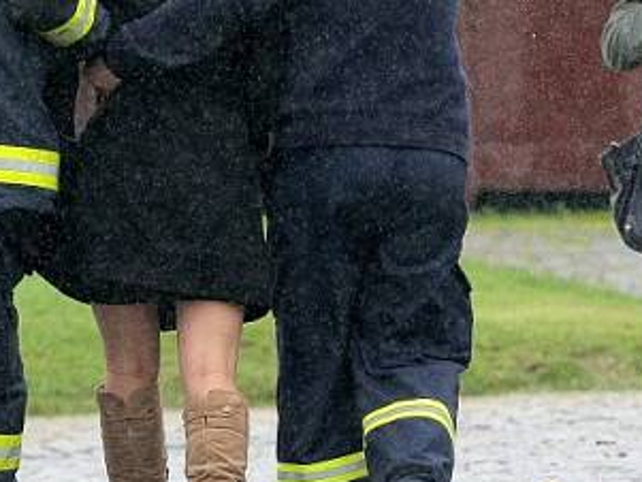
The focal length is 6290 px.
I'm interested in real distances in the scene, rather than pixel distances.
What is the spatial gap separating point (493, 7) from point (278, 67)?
24.6 metres

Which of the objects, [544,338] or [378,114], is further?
[544,338]

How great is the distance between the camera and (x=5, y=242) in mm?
14840

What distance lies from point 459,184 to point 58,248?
964 millimetres

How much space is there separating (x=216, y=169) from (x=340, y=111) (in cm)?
33

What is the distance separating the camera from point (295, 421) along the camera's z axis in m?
14.9

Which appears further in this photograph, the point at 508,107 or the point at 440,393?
the point at 508,107

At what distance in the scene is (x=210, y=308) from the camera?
14.8 meters

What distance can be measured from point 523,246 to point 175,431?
11.8 meters

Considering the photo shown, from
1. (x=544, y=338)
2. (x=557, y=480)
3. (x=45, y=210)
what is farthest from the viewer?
(x=544, y=338)

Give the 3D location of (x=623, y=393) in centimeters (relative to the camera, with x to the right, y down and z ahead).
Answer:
(122, 61, 2528)

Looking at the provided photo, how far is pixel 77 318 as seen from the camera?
2851cm

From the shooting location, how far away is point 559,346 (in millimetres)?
26636

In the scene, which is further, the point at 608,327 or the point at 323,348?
the point at 608,327

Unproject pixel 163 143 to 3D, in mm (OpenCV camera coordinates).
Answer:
(-369, -227, 14704)

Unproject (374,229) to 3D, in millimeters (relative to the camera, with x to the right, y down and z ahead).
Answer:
(125, -28, 14760)

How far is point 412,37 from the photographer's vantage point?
14781 mm

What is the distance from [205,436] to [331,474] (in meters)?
0.44

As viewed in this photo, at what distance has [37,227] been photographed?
49.2 feet

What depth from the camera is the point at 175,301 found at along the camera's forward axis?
15.0m

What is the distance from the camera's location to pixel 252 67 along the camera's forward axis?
14.9 meters

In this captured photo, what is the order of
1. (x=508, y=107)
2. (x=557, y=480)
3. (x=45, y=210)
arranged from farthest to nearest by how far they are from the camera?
(x=508, y=107)
(x=557, y=480)
(x=45, y=210)

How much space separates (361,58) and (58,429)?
9.54m
